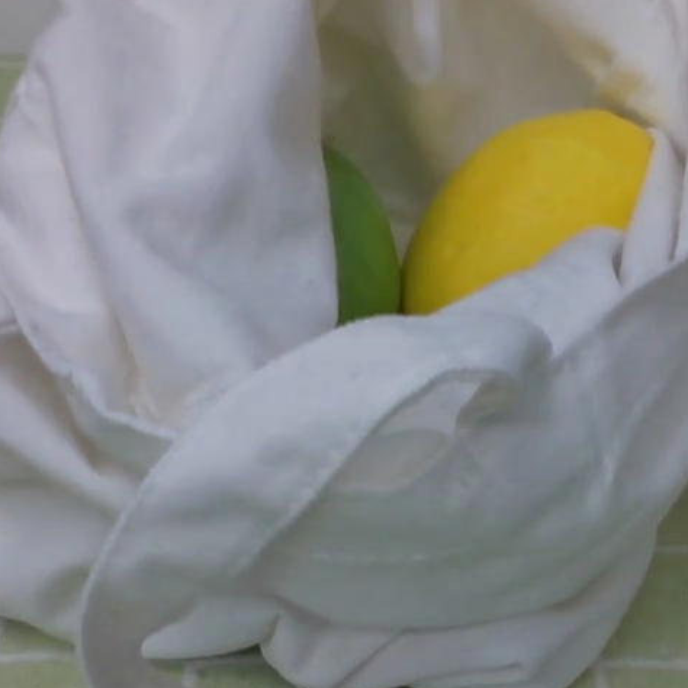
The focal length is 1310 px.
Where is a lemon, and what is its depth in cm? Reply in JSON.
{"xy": [545, 185], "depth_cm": 32.5}
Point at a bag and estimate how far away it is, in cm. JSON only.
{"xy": [202, 475], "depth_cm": 20.5}
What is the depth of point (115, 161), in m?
0.235
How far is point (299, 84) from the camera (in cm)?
25.9
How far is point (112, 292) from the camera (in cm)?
22.4
